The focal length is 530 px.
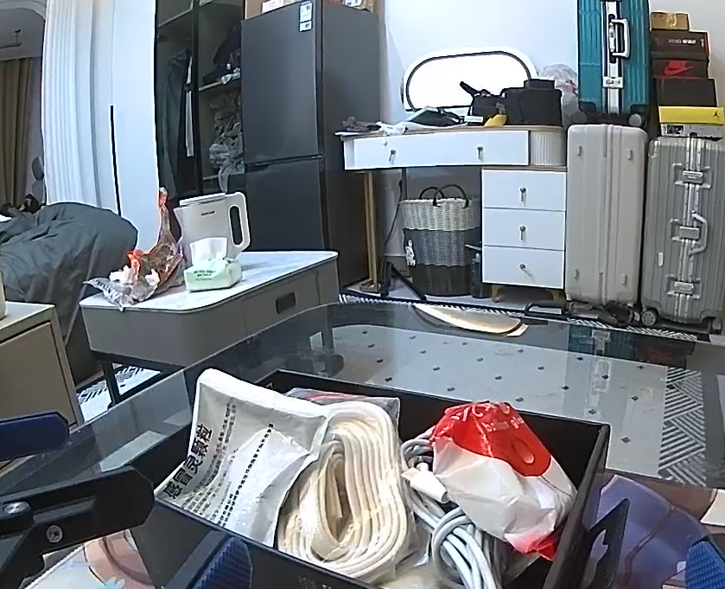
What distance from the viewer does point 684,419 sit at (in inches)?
13.34

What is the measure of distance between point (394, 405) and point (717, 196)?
1.84 metres

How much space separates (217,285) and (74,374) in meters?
0.86

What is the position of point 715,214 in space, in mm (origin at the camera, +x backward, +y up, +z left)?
(-1568, 340, -1216)

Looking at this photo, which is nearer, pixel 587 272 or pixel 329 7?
pixel 587 272

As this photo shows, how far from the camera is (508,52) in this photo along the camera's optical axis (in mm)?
2219

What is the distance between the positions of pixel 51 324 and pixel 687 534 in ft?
2.70

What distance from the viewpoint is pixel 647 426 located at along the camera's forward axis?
1.103 ft

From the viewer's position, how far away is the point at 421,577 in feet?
0.54

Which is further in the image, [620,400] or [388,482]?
[620,400]

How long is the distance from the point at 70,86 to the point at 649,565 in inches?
152.68

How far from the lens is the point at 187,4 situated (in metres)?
2.69

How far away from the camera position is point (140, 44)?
9.508 feet

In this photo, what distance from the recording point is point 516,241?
6.758 feet

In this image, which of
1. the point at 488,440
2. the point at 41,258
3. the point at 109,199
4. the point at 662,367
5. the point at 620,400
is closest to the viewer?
the point at 488,440

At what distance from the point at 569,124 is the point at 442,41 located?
2.864ft

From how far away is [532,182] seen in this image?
196.7 centimetres

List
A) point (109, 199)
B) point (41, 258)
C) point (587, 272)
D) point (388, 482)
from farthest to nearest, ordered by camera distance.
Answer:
1. point (109, 199)
2. point (587, 272)
3. point (41, 258)
4. point (388, 482)

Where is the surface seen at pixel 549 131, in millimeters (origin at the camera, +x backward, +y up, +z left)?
(-1907, 657, -687)

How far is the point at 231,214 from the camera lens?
4.824ft

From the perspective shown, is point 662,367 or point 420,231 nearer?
point 662,367

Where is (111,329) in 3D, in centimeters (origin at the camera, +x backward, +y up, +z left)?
(-131.7, -6.3, 67.9)

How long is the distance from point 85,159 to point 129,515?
3789 millimetres
